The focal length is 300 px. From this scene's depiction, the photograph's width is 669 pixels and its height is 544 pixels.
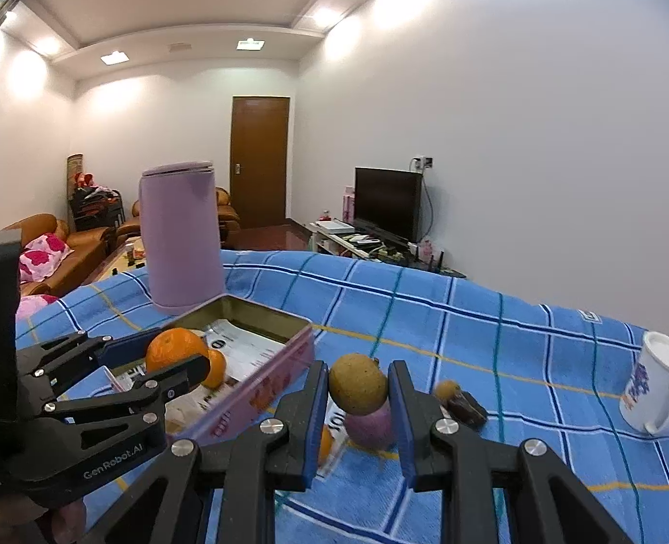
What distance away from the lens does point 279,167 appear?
4.29 m

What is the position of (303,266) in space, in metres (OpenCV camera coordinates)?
(-0.050, -0.010, 0.483)

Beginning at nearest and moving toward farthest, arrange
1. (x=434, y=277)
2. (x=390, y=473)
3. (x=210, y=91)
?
1. (x=390, y=473)
2. (x=434, y=277)
3. (x=210, y=91)

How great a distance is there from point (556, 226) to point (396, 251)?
0.98 meters

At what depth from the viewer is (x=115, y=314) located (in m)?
0.39

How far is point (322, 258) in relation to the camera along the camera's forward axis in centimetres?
49.0

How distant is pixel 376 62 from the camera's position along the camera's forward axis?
2083 millimetres

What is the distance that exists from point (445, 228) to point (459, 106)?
2.495 ft

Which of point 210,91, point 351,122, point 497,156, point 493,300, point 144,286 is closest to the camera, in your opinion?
point 493,300

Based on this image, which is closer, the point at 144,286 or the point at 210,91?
the point at 144,286

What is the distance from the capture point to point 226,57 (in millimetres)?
3366

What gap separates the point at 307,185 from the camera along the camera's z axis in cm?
374.3

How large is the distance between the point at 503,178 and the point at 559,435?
1386 mm

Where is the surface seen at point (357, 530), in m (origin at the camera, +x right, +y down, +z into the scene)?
(0.012, 0.170, 0.141)

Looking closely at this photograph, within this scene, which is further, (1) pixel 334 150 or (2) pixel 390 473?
(1) pixel 334 150

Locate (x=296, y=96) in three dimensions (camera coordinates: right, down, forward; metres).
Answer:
(-0.616, -2.675, 3.933)

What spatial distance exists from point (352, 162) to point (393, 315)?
8.194ft

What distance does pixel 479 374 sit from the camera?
300 mm

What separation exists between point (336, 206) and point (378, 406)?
301.8cm

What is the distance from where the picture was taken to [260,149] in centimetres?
409.1

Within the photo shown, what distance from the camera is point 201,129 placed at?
11.875 feet

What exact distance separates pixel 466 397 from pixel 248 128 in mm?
4525

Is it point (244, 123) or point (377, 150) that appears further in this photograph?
point (244, 123)
